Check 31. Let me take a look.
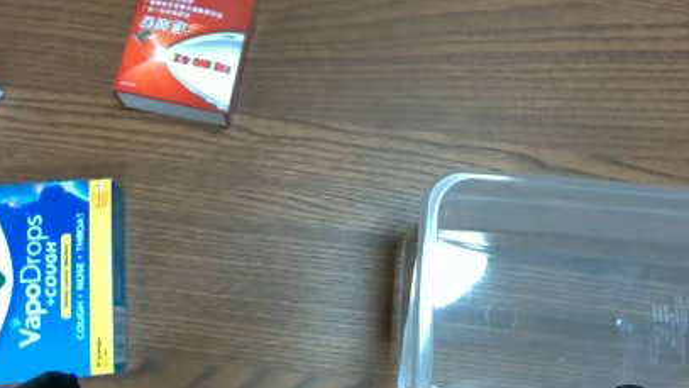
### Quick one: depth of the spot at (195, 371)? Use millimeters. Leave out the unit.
327

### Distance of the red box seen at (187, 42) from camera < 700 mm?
yes

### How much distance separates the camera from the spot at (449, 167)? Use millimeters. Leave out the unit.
373

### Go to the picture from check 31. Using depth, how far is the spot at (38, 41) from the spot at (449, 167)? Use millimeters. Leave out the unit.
287

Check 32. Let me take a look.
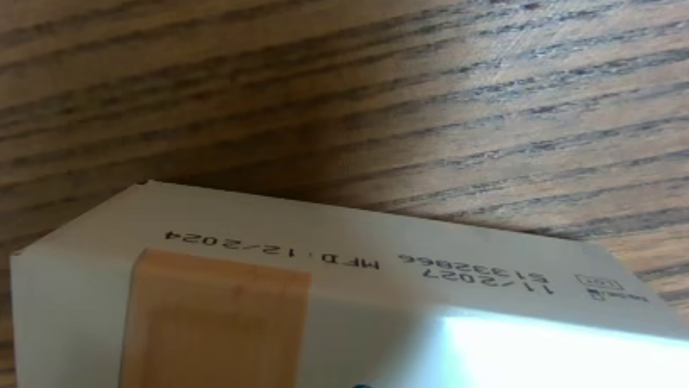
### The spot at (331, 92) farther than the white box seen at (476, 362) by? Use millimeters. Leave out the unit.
29

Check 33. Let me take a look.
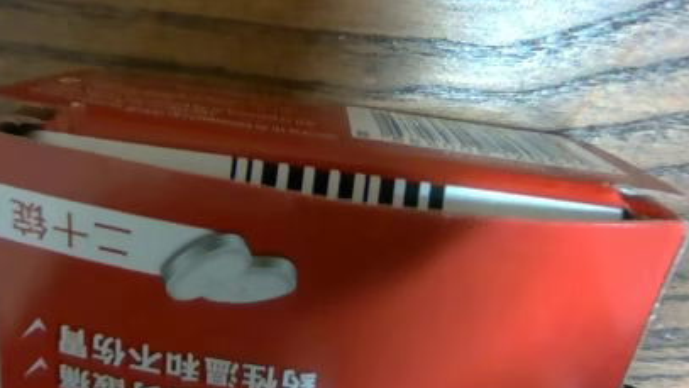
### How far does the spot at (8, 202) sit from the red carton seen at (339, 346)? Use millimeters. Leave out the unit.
34

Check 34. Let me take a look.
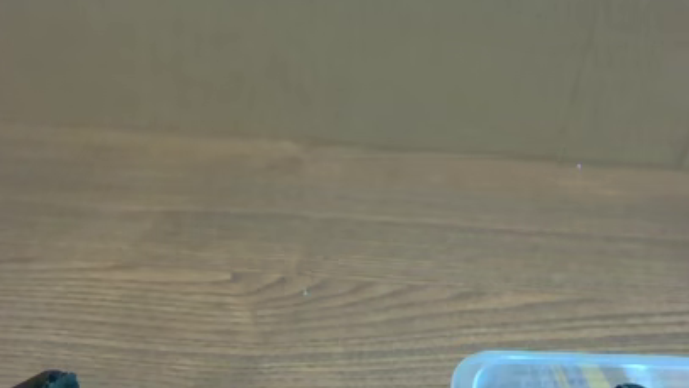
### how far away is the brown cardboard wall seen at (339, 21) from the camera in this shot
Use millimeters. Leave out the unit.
560

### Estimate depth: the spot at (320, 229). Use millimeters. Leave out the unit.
462

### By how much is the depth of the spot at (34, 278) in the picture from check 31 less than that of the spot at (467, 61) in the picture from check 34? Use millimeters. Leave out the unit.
274

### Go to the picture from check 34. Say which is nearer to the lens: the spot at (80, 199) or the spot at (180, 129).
spot at (80, 199)

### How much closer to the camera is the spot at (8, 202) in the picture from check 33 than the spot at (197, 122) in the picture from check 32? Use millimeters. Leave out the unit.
39

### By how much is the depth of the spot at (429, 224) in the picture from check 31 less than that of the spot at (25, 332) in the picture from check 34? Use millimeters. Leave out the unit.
65

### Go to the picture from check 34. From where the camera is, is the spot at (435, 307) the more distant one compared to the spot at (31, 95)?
no

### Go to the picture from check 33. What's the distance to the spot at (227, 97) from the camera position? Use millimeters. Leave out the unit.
73

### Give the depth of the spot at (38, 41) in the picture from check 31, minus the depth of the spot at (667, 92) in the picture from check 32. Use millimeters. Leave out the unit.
281

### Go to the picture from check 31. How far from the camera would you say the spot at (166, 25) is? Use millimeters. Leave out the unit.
339

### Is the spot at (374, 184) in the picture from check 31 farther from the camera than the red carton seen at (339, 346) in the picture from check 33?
yes

